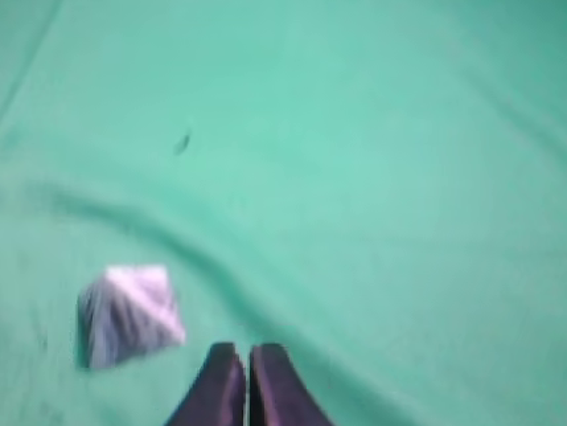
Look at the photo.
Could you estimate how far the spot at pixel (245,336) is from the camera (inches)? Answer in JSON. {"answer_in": 14.8}
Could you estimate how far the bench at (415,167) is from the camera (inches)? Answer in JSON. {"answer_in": 17.1}
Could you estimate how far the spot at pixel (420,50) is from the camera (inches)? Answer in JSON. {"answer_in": 19.1}
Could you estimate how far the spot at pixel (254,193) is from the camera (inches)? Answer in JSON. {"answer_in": 16.8}
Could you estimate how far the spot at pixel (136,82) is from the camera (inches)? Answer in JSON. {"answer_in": 18.6}
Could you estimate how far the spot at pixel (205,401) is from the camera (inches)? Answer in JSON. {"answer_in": 3.6}
